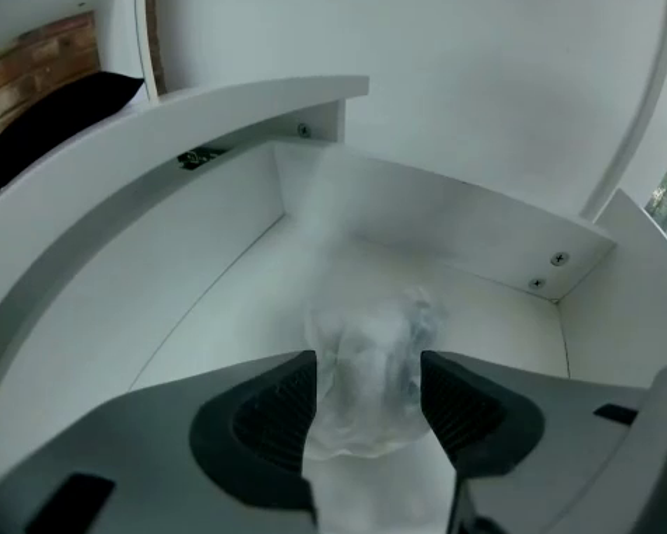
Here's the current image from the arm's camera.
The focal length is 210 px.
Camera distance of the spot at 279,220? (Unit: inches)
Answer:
Around 7.7 in.
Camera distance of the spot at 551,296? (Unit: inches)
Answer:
Around 5.2 in.
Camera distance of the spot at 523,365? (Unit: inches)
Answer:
Around 4.2 in.
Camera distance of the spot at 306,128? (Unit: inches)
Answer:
Around 6.2 in.
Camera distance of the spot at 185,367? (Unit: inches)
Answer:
Around 4.6 in.
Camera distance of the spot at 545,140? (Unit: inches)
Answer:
Around 7.0 in.
